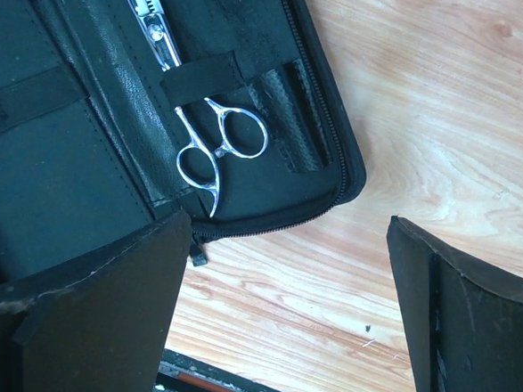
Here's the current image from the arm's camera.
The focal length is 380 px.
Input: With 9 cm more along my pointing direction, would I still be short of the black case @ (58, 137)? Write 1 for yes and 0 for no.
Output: 0
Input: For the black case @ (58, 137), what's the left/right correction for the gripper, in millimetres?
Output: 121 mm to the left
